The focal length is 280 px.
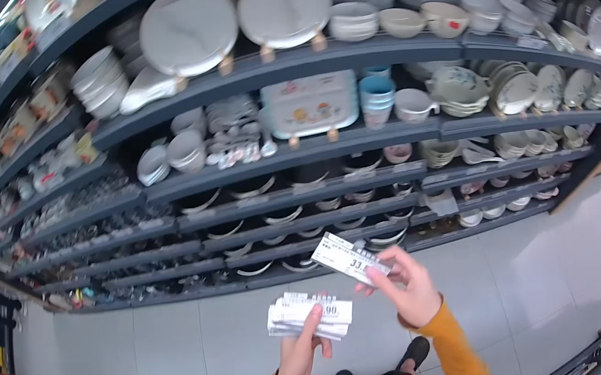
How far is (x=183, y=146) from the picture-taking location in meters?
0.730

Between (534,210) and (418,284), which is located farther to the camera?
(534,210)

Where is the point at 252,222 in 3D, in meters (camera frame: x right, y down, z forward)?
(-0.183, 0.131, 1.055)

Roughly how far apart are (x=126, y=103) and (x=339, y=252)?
0.554 meters

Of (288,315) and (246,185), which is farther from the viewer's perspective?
(246,185)

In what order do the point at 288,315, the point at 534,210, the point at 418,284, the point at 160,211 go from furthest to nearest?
the point at 534,210 → the point at 160,211 → the point at 288,315 → the point at 418,284

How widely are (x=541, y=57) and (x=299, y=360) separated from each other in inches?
43.96

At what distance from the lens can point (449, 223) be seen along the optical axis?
1.413 m

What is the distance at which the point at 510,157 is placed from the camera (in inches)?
37.21

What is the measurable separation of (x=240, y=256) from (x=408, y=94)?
1005 mm

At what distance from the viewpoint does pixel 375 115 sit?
2.256 ft

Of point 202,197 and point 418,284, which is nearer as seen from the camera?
point 418,284

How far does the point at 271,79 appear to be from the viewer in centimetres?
60.3

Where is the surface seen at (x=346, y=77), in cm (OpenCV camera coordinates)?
(10.5, -27.6, 65.2)

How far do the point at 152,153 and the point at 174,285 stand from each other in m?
0.998

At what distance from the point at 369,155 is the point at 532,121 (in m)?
0.627

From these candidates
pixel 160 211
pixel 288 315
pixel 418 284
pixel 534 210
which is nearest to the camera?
pixel 418 284

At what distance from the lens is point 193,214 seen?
3.003ft

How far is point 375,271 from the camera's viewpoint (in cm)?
32.7

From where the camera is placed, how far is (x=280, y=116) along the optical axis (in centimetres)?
74.1

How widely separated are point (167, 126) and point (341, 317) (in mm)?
768

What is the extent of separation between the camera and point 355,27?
19.90 inches

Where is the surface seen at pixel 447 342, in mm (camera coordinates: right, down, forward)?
(196, 208, 298)
